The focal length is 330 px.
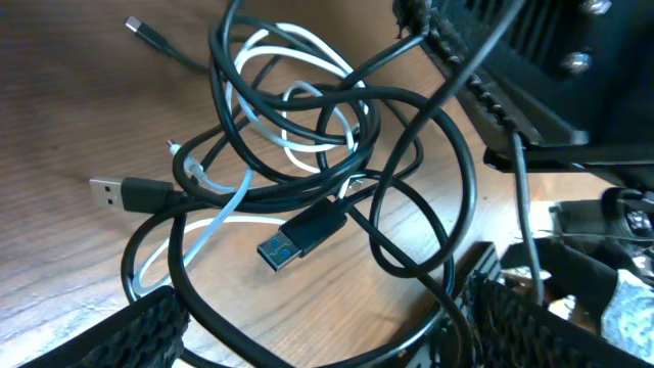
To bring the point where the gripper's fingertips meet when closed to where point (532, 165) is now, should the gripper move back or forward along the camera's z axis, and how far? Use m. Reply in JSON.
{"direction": "forward", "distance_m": 0.036}

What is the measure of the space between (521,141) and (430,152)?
1.102 ft

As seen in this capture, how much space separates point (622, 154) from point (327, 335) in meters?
0.273

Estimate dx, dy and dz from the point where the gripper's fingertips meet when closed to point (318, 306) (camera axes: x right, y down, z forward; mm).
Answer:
(-10, 78, 209)

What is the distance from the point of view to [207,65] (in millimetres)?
252

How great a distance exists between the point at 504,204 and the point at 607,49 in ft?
1.816

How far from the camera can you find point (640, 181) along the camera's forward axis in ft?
0.371

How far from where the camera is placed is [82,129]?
197 mm

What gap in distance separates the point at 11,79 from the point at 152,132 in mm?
72

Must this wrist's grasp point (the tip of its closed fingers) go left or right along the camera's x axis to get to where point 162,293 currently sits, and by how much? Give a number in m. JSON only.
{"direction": "left", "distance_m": 0.042}

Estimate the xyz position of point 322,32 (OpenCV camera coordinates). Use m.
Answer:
(-0.008, -0.154, 0.334)

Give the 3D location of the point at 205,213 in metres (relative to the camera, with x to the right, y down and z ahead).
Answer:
(-0.091, 0.021, 0.242)

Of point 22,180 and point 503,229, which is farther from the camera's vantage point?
point 503,229

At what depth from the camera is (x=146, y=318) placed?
0.076 meters

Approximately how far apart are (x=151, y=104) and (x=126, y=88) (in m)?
0.017

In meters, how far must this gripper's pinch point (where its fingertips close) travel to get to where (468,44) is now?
0.092

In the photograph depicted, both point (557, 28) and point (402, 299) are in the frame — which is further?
point (402, 299)

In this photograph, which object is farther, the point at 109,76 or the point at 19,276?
the point at 109,76

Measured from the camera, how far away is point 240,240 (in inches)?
10.18

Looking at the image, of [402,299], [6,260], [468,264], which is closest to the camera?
[6,260]

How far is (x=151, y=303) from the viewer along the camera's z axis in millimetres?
79

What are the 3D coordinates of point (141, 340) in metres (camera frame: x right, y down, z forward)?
(-0.043, 0.036, 0.075)

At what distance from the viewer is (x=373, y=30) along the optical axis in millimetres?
389

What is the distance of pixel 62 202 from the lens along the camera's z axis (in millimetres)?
188

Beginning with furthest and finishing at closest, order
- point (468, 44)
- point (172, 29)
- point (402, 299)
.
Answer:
point (402, 299)
point (172, 29)
point (468, 44)

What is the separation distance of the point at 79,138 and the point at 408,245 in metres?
0.333

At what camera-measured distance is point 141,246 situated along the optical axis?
0.697 feet
